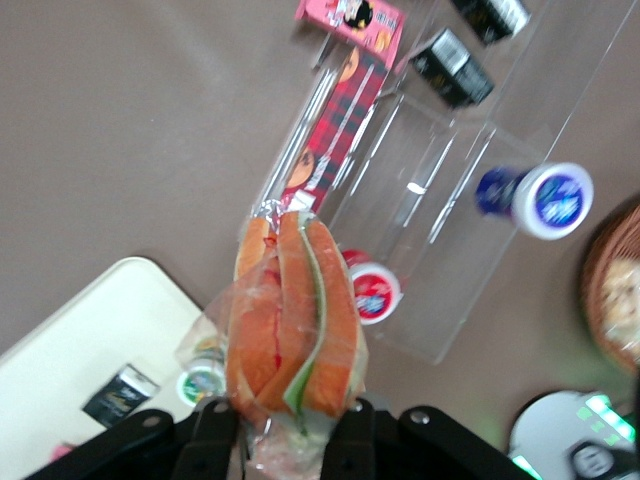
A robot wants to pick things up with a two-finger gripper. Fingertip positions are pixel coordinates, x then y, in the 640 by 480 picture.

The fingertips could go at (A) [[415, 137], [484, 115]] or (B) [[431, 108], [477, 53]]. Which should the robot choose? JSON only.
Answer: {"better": "B", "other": "slips"}

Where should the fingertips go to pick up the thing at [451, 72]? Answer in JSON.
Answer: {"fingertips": [[417, 92], [479, 58]]}

